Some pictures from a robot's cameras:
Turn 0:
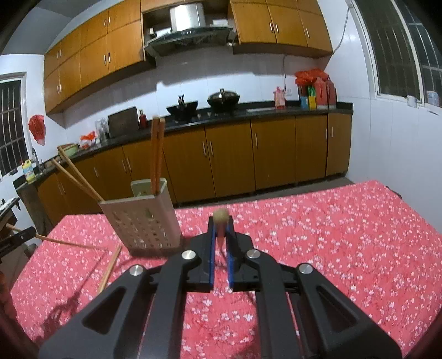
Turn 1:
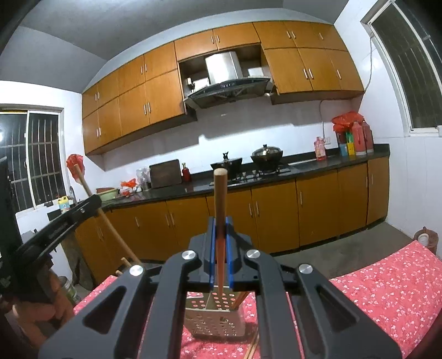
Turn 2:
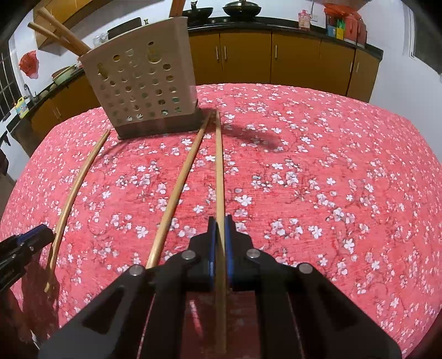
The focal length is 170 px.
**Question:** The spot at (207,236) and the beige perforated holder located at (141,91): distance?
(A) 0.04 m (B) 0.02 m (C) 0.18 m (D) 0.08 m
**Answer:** C

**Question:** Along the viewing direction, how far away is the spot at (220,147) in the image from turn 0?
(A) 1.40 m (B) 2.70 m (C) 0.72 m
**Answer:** A

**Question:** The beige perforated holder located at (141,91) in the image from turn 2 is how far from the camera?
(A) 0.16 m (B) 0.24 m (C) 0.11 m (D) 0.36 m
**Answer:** A

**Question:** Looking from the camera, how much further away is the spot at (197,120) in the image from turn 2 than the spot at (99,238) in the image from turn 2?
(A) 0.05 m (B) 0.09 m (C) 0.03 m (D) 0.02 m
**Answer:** B

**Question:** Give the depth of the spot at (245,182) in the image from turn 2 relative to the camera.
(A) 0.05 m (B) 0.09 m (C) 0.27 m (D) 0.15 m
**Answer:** D

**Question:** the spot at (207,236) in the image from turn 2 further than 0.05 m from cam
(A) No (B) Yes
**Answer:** B

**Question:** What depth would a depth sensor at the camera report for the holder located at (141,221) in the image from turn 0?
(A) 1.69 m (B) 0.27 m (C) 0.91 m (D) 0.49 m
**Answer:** B

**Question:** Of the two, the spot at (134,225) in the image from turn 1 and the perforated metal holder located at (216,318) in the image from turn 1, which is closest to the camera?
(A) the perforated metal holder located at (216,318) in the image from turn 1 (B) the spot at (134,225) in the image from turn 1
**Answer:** A

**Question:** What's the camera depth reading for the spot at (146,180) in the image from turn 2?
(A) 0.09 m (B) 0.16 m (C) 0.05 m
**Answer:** B

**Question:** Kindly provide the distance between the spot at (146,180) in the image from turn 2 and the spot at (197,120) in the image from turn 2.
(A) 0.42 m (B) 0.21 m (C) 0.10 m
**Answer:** C

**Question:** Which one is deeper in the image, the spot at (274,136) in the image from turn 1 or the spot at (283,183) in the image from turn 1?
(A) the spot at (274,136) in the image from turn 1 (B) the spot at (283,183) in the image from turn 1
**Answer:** A

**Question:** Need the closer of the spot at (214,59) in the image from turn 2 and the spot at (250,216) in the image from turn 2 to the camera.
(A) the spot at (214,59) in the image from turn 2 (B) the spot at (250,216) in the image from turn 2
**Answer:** B

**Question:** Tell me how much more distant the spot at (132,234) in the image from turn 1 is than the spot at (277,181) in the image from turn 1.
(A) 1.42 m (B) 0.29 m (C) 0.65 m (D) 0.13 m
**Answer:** B

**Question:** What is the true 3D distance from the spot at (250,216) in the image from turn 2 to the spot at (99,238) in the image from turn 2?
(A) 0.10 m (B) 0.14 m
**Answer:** B

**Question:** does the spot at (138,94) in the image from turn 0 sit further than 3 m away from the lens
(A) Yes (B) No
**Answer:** B

